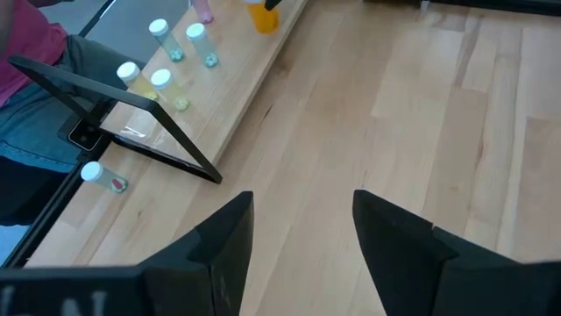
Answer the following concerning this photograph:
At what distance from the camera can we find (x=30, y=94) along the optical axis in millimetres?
694

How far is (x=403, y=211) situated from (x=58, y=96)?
42.9 cm

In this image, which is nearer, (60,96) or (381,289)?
(381,289)

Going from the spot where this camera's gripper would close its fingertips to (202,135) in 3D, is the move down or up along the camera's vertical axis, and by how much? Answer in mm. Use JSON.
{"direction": "up", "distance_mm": 47}

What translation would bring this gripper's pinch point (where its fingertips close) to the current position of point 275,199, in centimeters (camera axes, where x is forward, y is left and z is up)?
(26.7, 1.6, -3.8)

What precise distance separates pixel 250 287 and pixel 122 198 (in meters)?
0.231

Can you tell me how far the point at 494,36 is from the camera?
0.428m

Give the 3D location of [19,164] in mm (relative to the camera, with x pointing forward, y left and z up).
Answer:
(747, 690, -20)

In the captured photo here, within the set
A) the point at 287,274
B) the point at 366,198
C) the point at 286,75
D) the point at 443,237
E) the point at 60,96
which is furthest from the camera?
the point at 286,75

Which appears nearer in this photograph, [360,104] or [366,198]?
[366,198]

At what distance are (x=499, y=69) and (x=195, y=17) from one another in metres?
0.481

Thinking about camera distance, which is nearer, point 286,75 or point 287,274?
point 287,274

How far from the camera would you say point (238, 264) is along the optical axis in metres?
0.080

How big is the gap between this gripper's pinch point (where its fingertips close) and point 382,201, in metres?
0.028

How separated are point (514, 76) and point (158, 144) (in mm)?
503

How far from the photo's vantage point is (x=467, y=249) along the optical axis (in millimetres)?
64

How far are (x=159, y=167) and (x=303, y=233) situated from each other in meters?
0.237

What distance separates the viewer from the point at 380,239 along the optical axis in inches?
3.44

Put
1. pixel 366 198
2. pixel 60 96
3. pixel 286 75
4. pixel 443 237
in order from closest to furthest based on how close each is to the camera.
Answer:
pixel 443 237 → pixel 366 198 → pixel 60 96 → pixel 286 75

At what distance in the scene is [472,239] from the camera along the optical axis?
1.040 ft

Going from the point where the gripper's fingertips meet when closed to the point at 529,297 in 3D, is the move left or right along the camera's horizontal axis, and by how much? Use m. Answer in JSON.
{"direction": "right", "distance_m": 0.027}

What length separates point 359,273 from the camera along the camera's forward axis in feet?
1.055

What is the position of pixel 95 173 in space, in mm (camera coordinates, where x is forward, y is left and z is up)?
(366, 240, -21)

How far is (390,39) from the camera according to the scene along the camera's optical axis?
1.508ft

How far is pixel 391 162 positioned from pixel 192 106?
0.285m

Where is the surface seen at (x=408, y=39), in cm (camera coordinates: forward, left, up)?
(45.3, -20.5, 18.7)

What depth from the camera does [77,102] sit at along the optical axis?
386 millimetres
